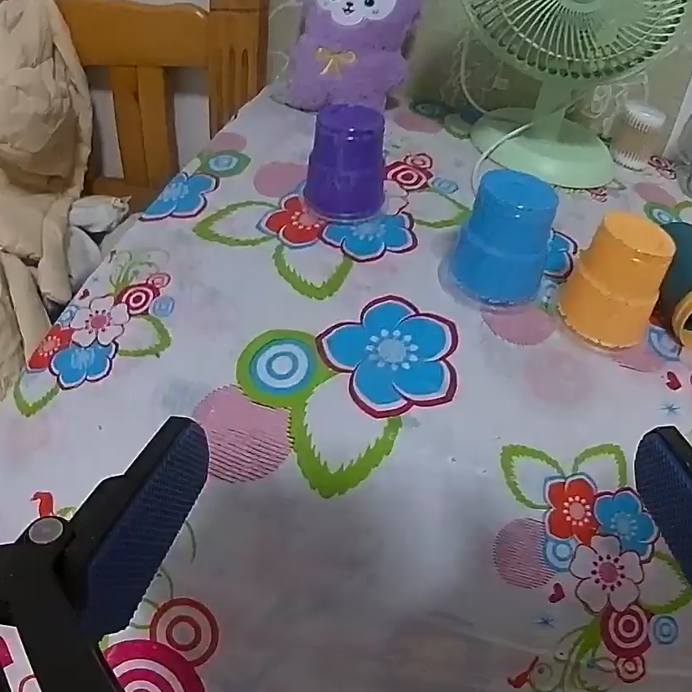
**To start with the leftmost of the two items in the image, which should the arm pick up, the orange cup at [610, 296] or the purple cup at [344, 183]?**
the purple cup

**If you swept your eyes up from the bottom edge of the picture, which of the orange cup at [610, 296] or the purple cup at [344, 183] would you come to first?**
the orange cup

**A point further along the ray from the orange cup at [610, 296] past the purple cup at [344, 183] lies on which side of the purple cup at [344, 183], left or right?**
left

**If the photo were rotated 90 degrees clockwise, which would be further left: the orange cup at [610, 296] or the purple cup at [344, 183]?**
the orange cup

